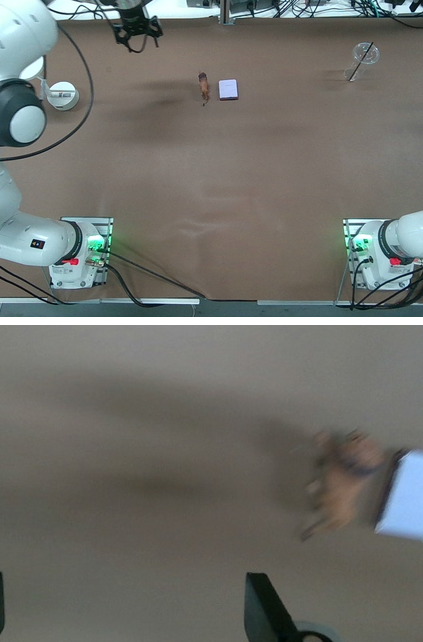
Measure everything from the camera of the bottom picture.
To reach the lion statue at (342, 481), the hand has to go right.
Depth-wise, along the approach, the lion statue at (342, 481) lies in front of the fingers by 22.1 centimetres.
